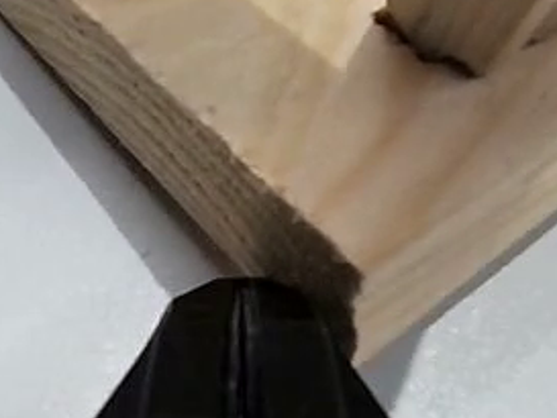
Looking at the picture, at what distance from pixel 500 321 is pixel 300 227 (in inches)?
2.08

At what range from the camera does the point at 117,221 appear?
0.12m

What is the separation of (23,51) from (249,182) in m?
0.09

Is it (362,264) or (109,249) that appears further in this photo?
(109,249)

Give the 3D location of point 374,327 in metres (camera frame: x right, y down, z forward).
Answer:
(0.014, 0.017, 0.087)

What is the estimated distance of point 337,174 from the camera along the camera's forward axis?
3.29 inches

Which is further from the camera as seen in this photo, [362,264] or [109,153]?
[109,153]

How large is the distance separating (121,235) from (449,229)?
64mm

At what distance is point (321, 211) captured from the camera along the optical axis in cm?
7.9

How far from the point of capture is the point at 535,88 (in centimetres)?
9.6

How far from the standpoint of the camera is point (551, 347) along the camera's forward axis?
0.11 meters

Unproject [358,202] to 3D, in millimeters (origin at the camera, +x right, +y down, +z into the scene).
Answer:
(10, -1, 81)

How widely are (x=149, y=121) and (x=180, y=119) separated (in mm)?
12

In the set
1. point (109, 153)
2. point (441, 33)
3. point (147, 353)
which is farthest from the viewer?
point (109, 153)

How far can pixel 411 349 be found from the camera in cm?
10.7

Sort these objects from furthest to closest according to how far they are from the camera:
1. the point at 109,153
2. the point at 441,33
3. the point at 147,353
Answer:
the point at 109,153, the point at 441,33, the point at 147,353

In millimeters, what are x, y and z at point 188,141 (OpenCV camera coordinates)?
(-14, -10, 95)

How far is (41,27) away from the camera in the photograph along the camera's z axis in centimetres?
12.6

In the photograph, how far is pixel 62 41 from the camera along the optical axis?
4.73 inches

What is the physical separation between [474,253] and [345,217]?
29mm

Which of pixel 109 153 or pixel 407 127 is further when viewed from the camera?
pixel 109 153

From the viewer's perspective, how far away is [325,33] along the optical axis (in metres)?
0.10

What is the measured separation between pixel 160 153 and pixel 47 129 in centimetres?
4.0
